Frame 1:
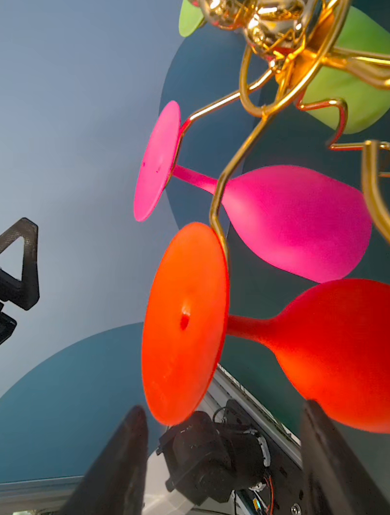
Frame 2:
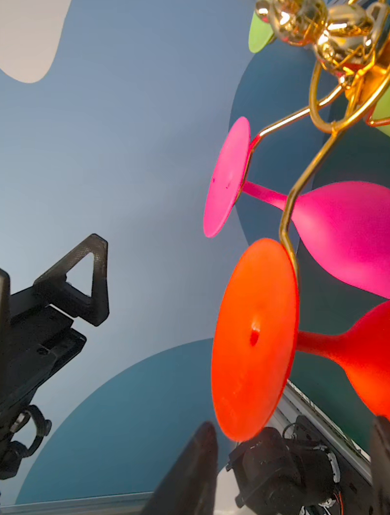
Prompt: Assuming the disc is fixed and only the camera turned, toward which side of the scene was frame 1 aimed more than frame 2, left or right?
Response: Right

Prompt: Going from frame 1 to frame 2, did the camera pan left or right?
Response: Left

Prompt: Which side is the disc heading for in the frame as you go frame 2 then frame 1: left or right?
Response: Left

